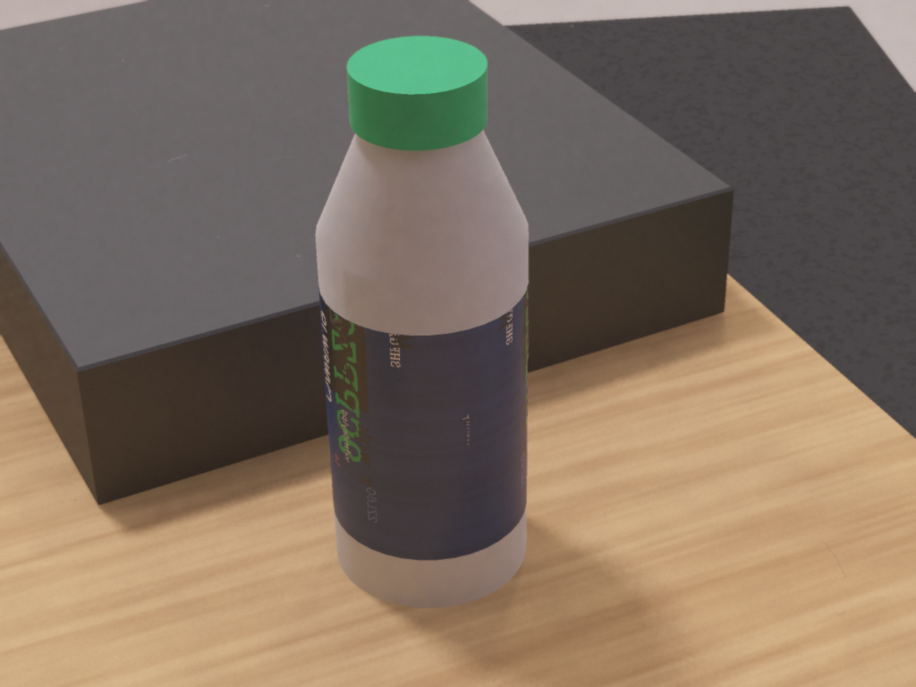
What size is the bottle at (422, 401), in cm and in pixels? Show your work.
Actual span ≈ 13.7 cm
Opposite edges: (422, 36), (422, 607)
Apparent span = 607 - 36 = 571 px
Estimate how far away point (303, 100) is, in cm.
57.1
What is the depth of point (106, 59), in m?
0.601
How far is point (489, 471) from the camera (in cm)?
41.4
